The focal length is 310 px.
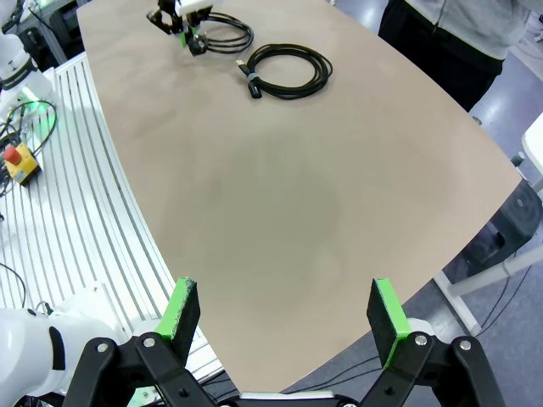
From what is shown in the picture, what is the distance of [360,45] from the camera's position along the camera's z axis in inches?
22.58

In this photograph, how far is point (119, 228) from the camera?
1.822 ft

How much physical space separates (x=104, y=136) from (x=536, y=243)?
2.104m

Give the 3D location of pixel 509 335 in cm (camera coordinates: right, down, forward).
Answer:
(116.5, 61.4, 110.5)

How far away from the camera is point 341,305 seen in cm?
36.1

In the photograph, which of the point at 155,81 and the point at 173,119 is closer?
the point at 173,119

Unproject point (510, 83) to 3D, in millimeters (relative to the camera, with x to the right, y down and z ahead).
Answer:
(2023, -1094, 1897)

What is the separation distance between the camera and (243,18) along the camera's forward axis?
61.6 centimetres

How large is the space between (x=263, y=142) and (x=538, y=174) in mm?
2030

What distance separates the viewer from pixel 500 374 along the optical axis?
102.8cm

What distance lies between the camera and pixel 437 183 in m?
0.434

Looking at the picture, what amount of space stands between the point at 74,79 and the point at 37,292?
0.660m

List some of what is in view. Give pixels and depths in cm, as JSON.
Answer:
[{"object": "red button box", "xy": [19, 164], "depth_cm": 55.6}, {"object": "coil", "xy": [289, 69], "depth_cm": 53.2}]

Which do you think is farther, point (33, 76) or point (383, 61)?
point (33, 76)

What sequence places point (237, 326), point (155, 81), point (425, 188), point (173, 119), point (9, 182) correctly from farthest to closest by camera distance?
point (9, 182), point (155, 81), point (173, 119), point (425, 188), point (237, 326)

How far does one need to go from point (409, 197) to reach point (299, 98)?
24.4 cm

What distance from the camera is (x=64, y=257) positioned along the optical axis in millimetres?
527

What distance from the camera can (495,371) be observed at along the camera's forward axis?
3.399ft
